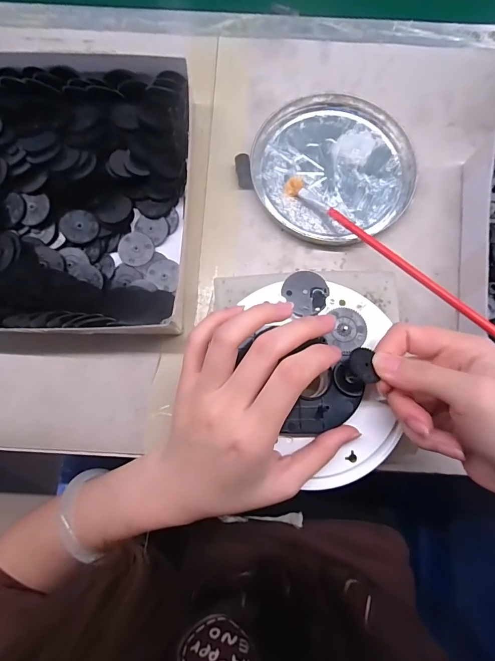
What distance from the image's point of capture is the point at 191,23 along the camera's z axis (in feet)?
1.065

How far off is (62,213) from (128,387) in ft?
0.453

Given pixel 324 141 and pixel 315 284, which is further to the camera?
pixel 324 141

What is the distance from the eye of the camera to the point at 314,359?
0.562 ft

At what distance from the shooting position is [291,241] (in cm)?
28.4

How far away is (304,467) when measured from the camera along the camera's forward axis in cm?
19.4

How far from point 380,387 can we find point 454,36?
341 mm

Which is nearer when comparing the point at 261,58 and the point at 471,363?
the point at 471,363

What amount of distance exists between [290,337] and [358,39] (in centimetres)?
31.1

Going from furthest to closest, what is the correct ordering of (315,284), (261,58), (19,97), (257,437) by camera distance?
(261,58) > (19,97) > (315,284) > (257,437)

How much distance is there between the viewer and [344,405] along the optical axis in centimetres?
20.7

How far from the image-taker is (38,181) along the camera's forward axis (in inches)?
10.28

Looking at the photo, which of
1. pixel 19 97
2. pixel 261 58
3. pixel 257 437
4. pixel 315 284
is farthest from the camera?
pixel 261 58

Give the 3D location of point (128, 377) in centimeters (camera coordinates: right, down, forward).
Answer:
(-8.7, 3.5, 26.3)

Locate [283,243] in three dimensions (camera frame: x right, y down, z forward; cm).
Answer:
(2.9, -6.8, 28.4)

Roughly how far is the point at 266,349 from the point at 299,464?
2.77 inches

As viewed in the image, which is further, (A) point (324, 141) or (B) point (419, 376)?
(A) point (324, 141)

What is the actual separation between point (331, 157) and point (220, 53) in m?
0.137

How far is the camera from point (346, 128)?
0.990 feet

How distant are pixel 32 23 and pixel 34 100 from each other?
114 mm

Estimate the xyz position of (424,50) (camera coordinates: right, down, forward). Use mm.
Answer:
(155, -246, 316)

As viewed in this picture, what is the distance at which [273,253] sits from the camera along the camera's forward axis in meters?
0.282

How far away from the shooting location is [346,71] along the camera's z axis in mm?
315
